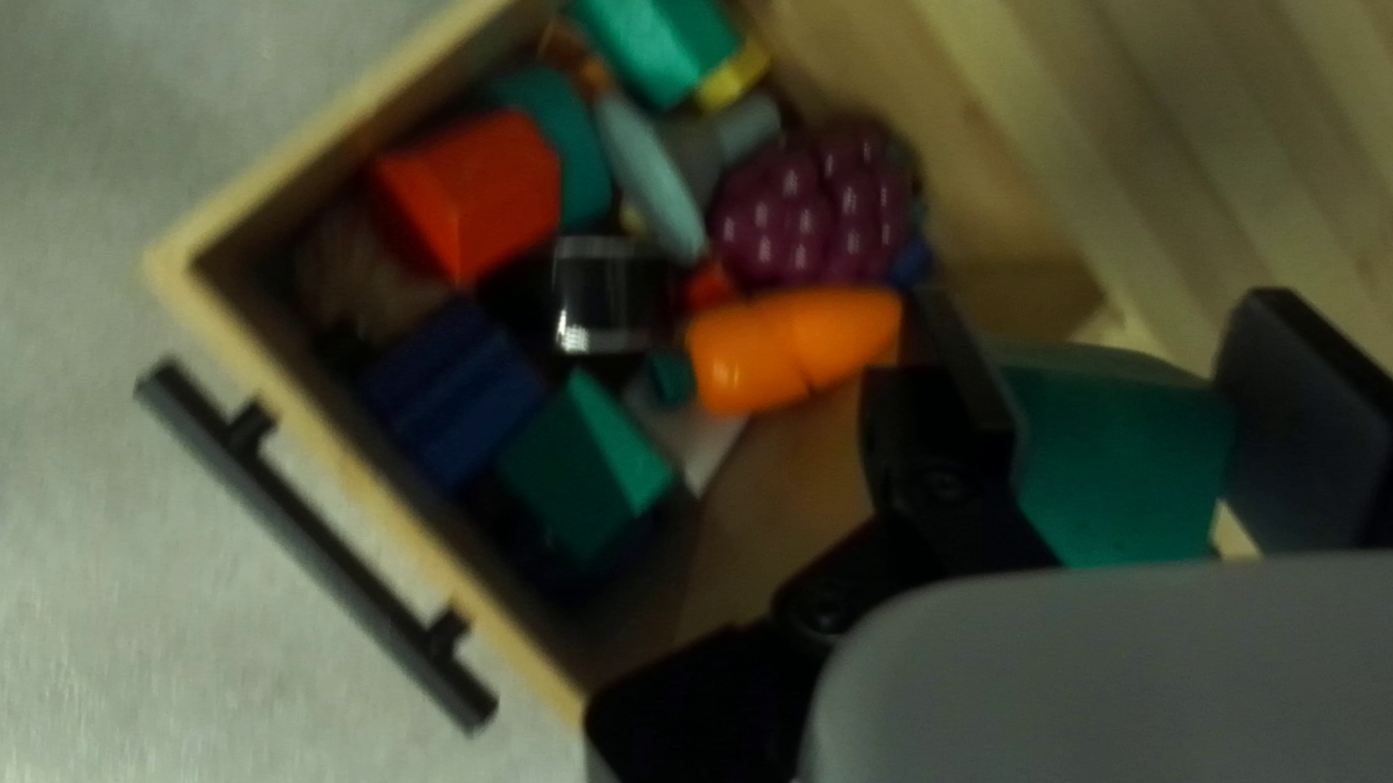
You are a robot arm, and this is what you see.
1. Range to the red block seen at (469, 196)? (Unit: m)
About 0.273 m
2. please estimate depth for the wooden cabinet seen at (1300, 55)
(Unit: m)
About 0.266 m
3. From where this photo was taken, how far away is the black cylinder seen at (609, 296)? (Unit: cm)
About 31.3 cm
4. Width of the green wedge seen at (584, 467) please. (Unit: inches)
About 1.6 in
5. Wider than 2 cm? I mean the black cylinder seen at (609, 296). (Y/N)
Y
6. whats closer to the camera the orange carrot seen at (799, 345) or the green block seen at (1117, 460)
The green block
